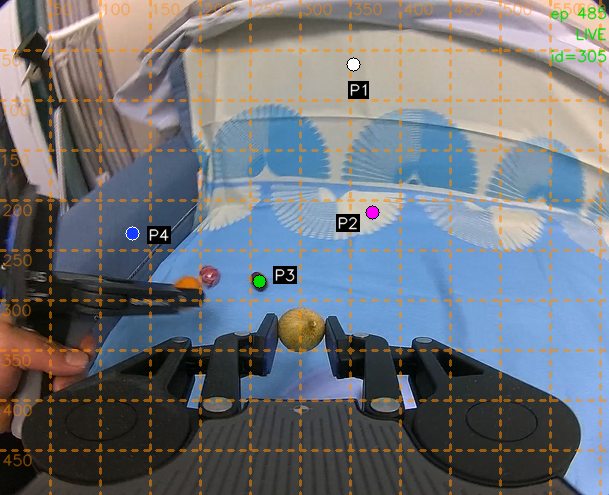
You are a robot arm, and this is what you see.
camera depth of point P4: 0.431 meters
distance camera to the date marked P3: 0.412 meters
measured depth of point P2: 0.515 meters
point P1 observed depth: 0.437 meters
